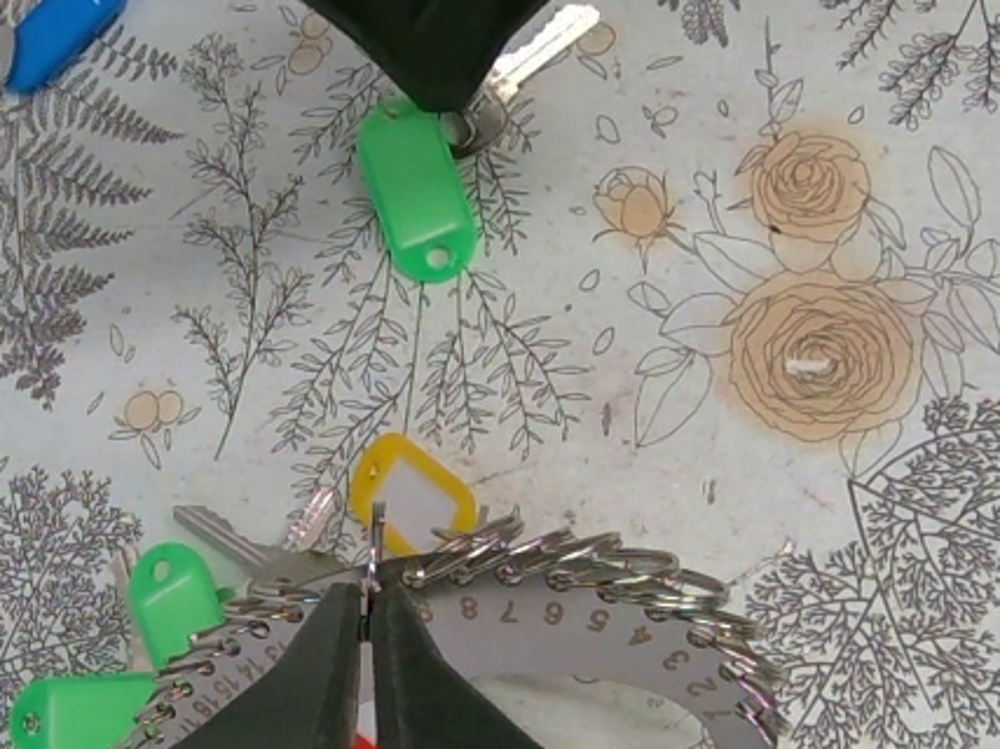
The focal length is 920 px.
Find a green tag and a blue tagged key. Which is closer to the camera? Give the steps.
Green tag: pixel (413, 181), depth ≈ 22.2 cm
Blue tagged key: pixel (85, 1), depth ≈ 25.9 cm
Compare the depths: 22.2 < 25.9
Answer: green tag
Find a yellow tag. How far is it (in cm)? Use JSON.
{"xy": [422, 497], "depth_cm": 20.9}
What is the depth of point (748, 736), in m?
0.134
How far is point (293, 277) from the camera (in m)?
0.235
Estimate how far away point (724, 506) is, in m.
0.202
